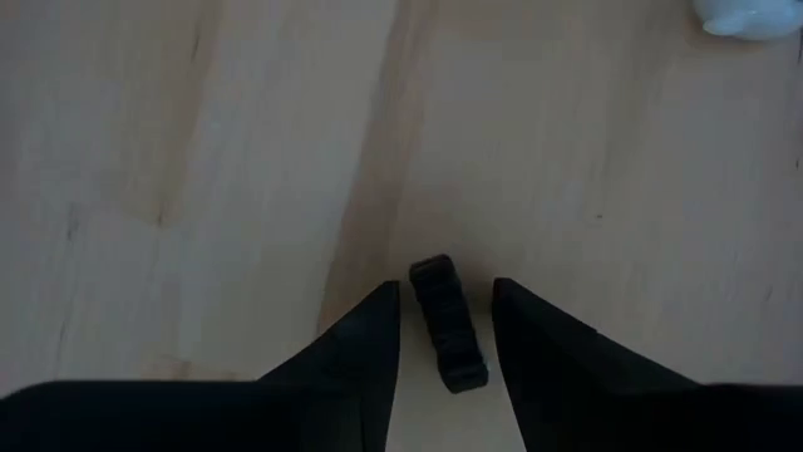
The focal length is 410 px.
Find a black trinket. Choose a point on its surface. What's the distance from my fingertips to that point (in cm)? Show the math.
Where the fingertips would meet: at (443, 297), depth ≈ 10.9 cm
Black trinket: at (448, 325), depth ≈ 10.1 cm
Ahead = object depth - fingertip depth = 10.1 - 10.9 = -0.8 cm
Right of the fingertips ≈ 0.0 cm
Down from the fingertips ≈ 0.6 cm
Total distance = √(ahead² + right² + down²) = √((-0.8)² + 0.0² + 0.6²) = 1.0 cm
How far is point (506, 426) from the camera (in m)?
0.105
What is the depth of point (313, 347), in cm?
7.0
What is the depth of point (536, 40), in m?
0.103
